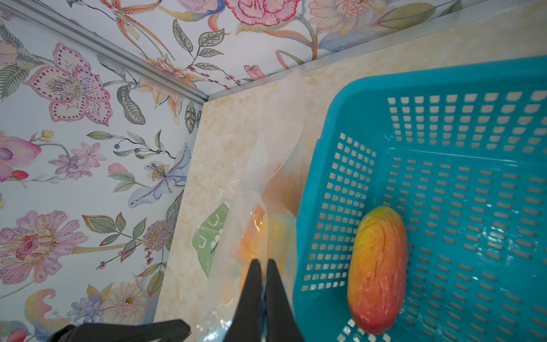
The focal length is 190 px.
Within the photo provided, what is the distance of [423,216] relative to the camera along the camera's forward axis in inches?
8.42

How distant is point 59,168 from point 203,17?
46.5 cm

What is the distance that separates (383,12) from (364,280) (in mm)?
323

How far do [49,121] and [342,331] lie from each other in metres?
0.667

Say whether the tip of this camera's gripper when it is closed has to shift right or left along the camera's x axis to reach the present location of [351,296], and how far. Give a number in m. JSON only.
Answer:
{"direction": "right", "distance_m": 0.087}

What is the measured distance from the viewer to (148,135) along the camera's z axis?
575mm

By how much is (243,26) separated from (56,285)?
2.270ft

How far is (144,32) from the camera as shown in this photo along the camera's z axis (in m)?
0.415

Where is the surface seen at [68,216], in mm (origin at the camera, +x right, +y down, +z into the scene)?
(-483, 119, 464)

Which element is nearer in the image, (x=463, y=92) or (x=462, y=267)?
(x=463, y=92)

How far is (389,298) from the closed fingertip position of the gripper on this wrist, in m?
0.158

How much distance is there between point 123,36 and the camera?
44.4cm

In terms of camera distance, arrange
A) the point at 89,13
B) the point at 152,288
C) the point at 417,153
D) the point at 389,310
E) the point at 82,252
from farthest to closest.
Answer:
the point at 152,288 > the point at 82,252 > the point at 89,13 > the point at 417,153 > the point at 389,310

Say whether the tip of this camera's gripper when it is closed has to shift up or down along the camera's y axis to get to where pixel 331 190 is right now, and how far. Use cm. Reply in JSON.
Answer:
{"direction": "up", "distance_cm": 2.4}

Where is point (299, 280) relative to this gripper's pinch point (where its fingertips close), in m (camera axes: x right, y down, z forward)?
(0.033, 0.060, 0.101)

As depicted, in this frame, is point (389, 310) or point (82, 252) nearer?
point (389, 310)

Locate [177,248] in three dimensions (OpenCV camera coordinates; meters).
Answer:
(-0.268, 0.236, 0.571)

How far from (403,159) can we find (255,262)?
0.232 meters

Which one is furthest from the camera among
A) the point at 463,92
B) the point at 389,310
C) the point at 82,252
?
the point at 82,252

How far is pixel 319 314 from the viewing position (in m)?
0.209

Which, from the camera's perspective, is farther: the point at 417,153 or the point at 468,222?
the point at 417,153

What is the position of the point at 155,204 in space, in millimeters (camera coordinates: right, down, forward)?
(-352, 120, 603)

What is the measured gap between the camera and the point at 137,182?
564mm

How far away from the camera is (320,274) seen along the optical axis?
0.702ft

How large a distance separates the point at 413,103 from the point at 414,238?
0.457 ft

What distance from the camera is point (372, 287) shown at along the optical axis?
0.611ft

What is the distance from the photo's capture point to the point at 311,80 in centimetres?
35.8
